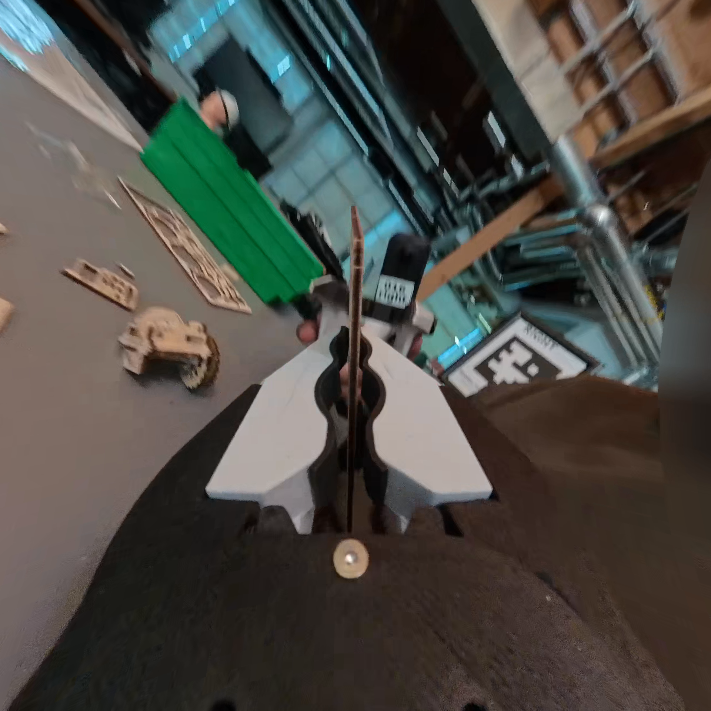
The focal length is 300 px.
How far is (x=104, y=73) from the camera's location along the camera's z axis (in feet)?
7.561

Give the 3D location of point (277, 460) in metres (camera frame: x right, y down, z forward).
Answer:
(-0.018, 0.025, 0.071)

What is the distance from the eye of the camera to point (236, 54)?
185.29 inches

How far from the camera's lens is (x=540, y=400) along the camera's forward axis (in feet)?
1.063

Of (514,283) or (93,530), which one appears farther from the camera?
(514,283)

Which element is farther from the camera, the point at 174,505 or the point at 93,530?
the point at 93,530

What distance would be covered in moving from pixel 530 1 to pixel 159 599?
3475mm

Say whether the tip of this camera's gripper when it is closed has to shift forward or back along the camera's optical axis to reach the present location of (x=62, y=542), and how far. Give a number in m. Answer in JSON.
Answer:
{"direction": "back", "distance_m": 0.057}

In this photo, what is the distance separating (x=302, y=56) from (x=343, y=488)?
6850mm

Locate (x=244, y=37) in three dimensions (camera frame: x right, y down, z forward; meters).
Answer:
(-1.844, -5.263, 4.944)

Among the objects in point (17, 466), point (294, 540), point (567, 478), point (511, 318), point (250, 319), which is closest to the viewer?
point (294, 540)

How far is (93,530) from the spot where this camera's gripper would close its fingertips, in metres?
0.128

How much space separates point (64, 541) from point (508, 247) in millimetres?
4345

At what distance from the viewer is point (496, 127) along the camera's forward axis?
2.470m

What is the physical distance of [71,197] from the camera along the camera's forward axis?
222 millimetres

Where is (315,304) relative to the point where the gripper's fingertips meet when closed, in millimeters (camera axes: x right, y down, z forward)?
(-88, -98, 507)

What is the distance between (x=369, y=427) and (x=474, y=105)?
170.81 inches

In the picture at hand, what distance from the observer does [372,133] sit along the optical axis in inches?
191.71

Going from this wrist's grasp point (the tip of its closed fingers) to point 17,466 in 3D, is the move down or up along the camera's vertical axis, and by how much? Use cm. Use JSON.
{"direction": "down", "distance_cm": 5.1}

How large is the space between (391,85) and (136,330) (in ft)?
17.132

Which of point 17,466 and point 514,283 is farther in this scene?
point 514,283

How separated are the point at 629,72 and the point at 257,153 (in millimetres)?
2913

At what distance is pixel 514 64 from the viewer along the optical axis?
6.576 ft

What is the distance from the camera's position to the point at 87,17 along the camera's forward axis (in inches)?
60.10

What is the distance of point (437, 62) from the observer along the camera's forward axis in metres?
3.329

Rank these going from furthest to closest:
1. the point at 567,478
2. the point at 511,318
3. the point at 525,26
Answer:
the point at 525,26 > the point at 511,318 > the point at 567,478

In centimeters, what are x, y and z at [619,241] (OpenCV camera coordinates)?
(185.3, -79.6, 209.2)
